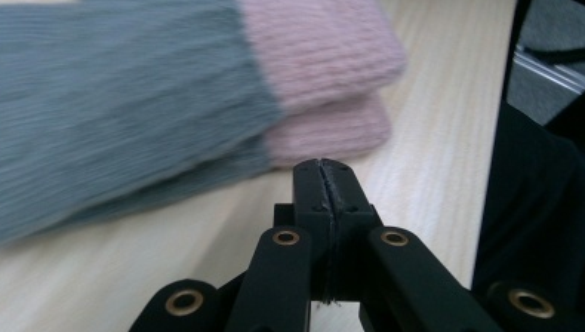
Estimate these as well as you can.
depth of the surface at column 271, row 120
Give it in cm. Roughly is fine.
12 cm.
i need the depth for the surface at column 79, row 111
Give it in cm. Roughly is fine.
12 cm.
What's the depth to the surface at column 449, row 214, in cm? Roughly is fine.
14 cm.
What depth does the camera see the surface at column 394, row 113 at, in cm? Roughly is fine.
15 cm.
Is it the surface at column 437, row 55 or the surface at column 148, row 141 that's farther from the camera?
The surface at column 437, row 55.
What's the straight distance from the surface at column 394, row 113 over to the surface at column 437, row 55, in cm? Roughly is fine.
5 cm.
I'd like the distance from the camera to the surface at column 381, row 298. Give it in cm. Roughly is fine.
7 cm.
